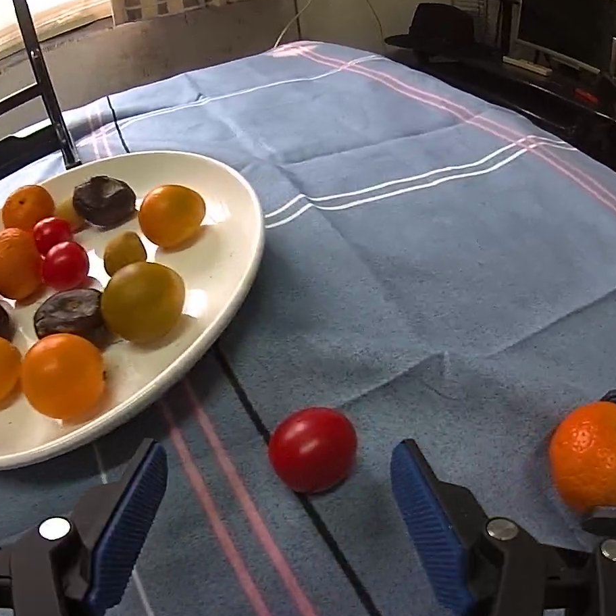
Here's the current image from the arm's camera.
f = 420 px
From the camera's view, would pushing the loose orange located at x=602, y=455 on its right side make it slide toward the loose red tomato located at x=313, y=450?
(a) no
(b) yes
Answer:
b
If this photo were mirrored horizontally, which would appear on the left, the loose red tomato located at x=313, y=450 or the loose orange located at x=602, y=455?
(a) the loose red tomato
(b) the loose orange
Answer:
b
